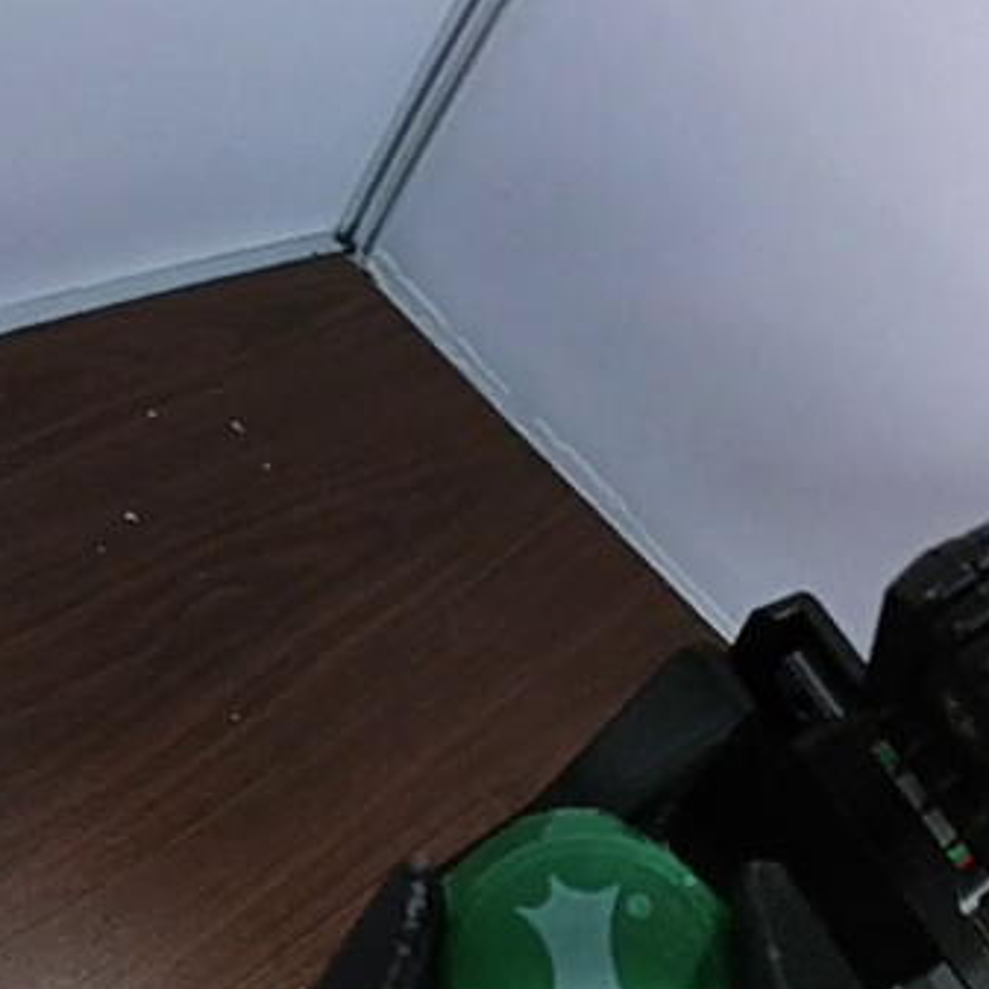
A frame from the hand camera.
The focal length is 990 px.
fingers to the green cap how far
(Unit: millimeters) Roughly is fine.
14 mm

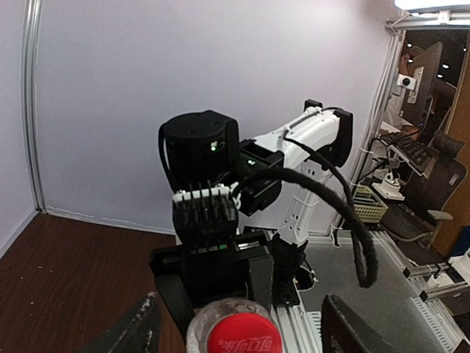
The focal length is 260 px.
fingers to the red cap how far
(Unit: millimeters) Roughly is fine.
11 mm

